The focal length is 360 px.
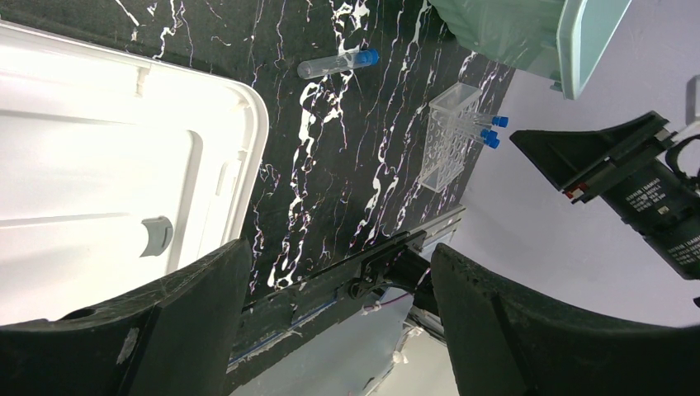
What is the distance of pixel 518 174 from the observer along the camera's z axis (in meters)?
0.712

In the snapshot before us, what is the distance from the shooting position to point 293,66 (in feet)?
0.837

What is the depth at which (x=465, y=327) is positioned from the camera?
10.6cm

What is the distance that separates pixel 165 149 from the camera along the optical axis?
20.5 centimetres

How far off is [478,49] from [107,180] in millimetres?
370

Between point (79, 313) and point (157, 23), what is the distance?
0.521ft

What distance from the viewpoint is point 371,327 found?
2.280ft

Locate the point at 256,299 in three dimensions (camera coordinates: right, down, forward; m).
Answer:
(-0.087, 0.098, 0.355)

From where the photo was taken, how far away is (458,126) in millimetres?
476

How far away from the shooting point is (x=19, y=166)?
0.157 metres

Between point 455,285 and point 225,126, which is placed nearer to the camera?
point 455,285

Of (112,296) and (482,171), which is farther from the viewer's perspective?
(482,171)

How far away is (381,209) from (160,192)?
311 millimetres

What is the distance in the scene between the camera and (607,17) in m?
0.363

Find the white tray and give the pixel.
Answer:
(99, 165)

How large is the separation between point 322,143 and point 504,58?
0.209 metres

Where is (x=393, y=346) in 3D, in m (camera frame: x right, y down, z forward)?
(0.129, 0.375, 0.922)

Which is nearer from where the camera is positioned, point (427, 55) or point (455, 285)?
point (455, 285)
